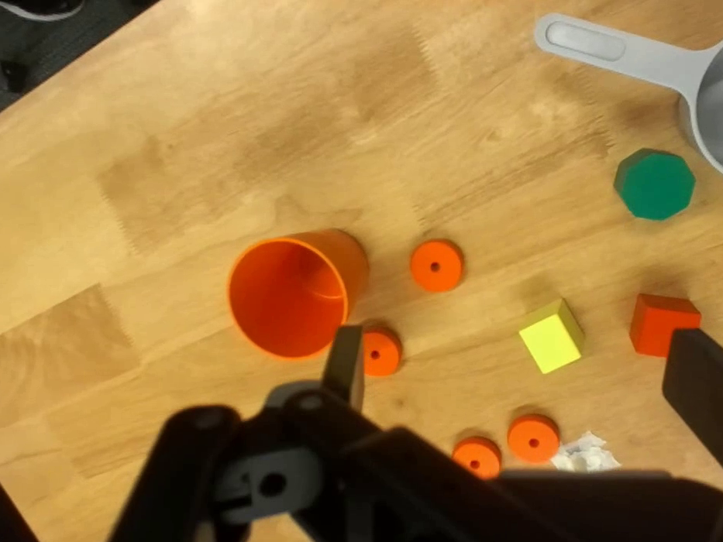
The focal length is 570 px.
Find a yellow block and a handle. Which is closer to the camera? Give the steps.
Yellow block: pixel (552, 334), depth ≈ 36.8 cm
Handle: pixel (652, 60), depth ≈ 28.7 cm
Compare the depths: 28.7 < 36.8
Closer: handle
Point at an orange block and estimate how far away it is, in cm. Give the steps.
Pixel: (666, 314)
Edge pixels: (661, 356), (669, 298)
Size in pixels = sqrt((669 - 661)^2 + (356 - 298)^2) = 59 px
Real size ≈ 3.7 cm
Distance = focal length * real size / size in pixels = 570 * 3.7 / 59 = 35.7 cm
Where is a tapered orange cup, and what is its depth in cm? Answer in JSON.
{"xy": [297, 279], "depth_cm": 41.8}
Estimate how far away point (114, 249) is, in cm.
45.2
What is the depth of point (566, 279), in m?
0.385
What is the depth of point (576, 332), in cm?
38.2
